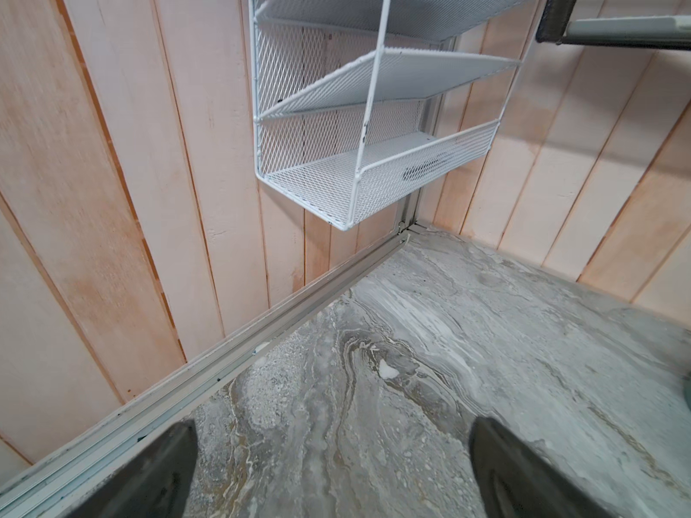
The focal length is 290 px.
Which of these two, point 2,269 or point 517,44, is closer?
point 2,269

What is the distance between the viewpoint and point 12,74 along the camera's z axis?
0.156 metres

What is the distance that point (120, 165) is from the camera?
208mm

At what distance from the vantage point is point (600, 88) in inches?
14.78

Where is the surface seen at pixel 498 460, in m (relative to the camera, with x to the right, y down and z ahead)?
(0.043, 0.053, 0.083)

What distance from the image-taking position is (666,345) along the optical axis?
1.106 ft

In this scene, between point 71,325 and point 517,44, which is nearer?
point 71,325

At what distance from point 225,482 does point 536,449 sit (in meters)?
0.241

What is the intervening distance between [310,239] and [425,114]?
26.4 centimetres

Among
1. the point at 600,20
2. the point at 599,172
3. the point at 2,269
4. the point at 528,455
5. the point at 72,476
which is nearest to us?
the point at 528,455

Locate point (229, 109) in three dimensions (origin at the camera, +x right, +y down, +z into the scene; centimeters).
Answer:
(-10.3, -12.3, 25.5)

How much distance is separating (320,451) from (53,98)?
0.285 meters

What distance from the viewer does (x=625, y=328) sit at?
0.356 m

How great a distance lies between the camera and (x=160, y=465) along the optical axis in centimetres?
7.4

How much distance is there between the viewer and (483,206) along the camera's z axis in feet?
1.652

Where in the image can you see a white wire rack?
(375, 158)

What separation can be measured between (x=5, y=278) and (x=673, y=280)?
673 mm

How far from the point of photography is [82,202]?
0.199m
